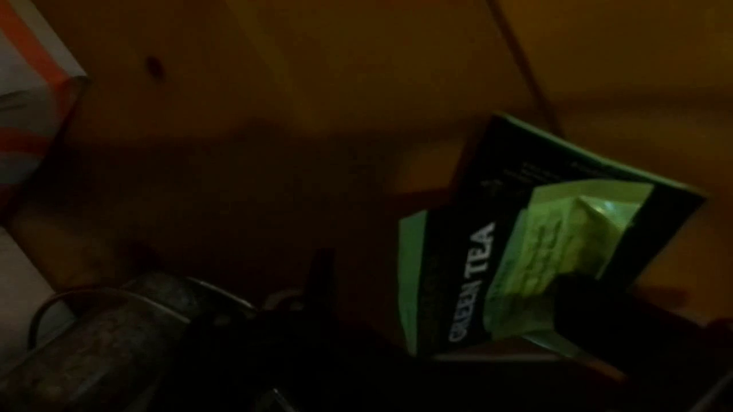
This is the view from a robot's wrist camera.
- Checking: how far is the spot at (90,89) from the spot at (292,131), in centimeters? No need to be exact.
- About 11 centimeters, straight-line.
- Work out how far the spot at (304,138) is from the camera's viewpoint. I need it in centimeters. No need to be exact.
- Looks like 17 centimeters.
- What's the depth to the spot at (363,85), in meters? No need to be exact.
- It's 0.15 meters away.
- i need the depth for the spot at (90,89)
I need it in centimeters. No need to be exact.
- Somewhere near 20 centimeters.
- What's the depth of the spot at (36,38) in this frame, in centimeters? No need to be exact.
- Its depth is about 18 centimeters.
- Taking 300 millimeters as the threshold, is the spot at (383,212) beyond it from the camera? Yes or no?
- no
